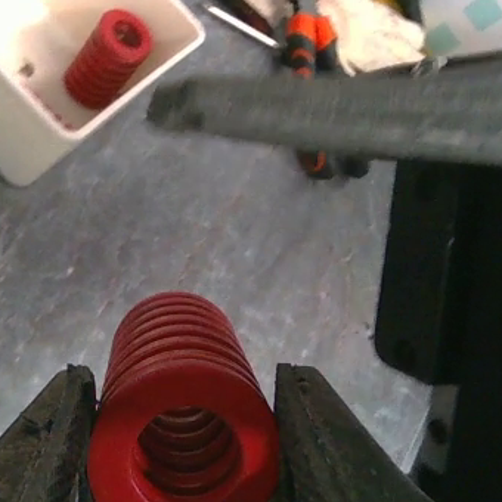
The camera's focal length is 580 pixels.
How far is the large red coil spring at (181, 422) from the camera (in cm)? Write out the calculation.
Actual size: about 2.7 cm
Endpoints: (96, 422), (275, 422)
Size in pixels = 275 - 96 = 179 px
Distance = focal length * actual size / size in pixels = 580 * 2.7 / 179 = 8.7 cm
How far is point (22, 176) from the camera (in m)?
0.27
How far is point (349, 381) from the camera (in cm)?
35.1
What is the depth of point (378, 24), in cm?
49.7
